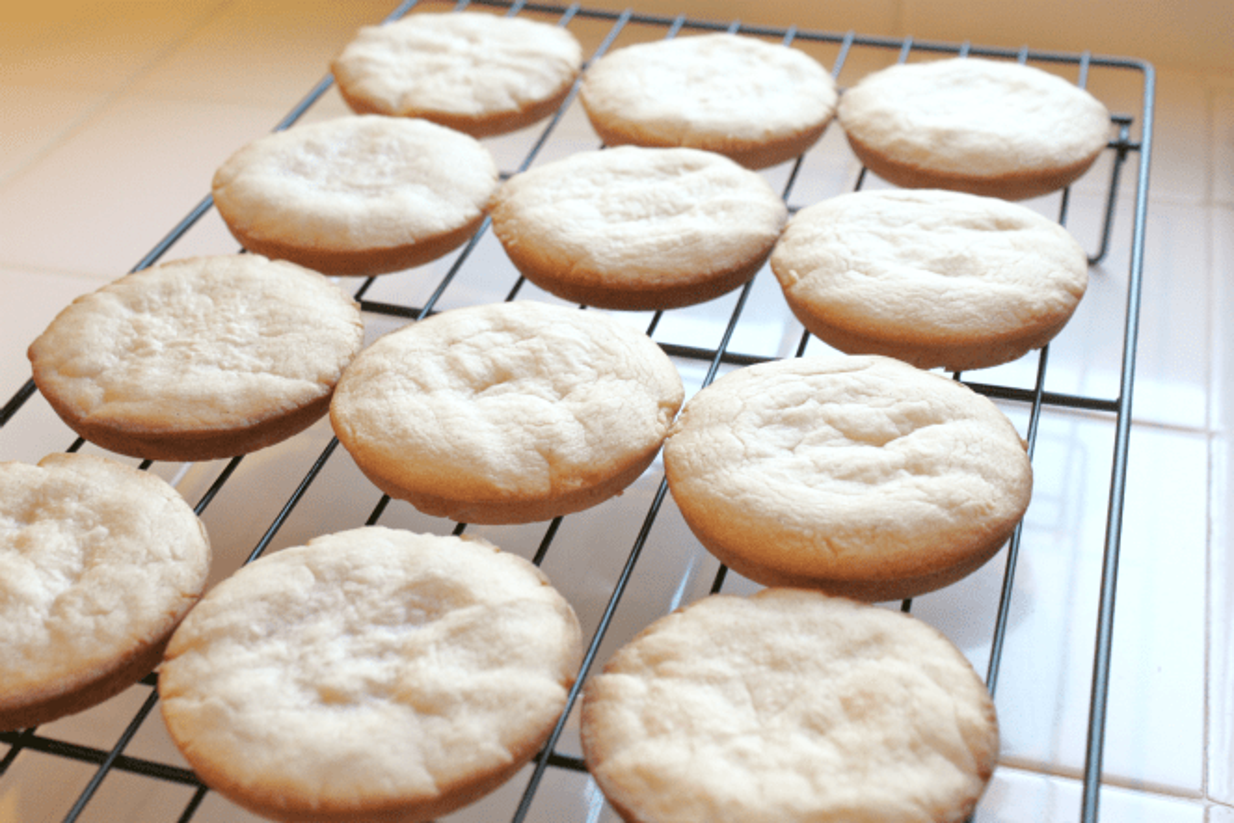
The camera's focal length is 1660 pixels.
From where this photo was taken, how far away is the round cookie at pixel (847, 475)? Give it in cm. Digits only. 33.6
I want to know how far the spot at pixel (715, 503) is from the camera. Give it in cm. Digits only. 33.4
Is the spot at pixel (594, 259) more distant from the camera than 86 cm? no
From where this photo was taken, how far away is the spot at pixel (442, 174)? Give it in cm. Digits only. 42.9
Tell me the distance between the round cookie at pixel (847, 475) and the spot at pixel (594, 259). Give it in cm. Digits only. 9.2
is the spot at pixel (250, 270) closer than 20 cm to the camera no
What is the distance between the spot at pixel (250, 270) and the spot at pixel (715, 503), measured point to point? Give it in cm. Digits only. 13.4
